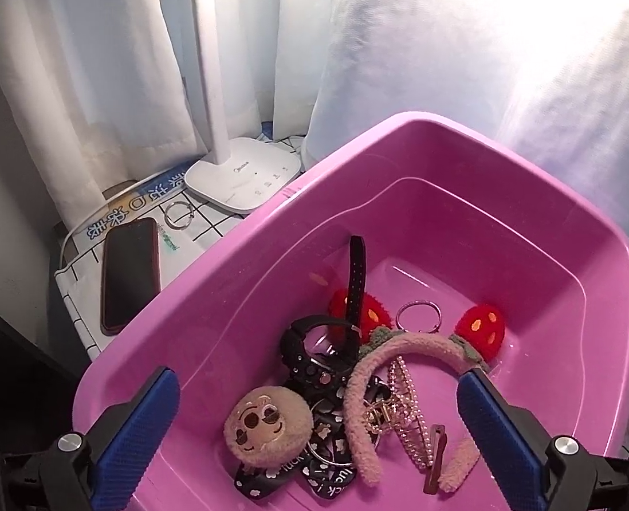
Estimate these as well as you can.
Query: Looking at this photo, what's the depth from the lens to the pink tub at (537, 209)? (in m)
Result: 0.264
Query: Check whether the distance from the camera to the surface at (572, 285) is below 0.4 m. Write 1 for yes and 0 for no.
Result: 1
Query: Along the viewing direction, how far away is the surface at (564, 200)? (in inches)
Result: 9.5
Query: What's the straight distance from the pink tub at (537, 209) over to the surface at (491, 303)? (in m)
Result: 0.133
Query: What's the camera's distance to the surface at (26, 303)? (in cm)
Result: 46.4
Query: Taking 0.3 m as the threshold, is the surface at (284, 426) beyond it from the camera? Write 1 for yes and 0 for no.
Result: 0
